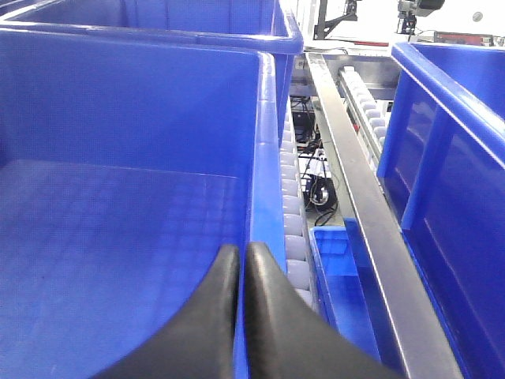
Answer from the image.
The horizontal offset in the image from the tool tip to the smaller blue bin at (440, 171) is 177 millimetres to the right.
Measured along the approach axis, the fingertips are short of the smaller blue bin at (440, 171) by 218 millimetres.
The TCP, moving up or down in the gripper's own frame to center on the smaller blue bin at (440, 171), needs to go 55 millimetres down.
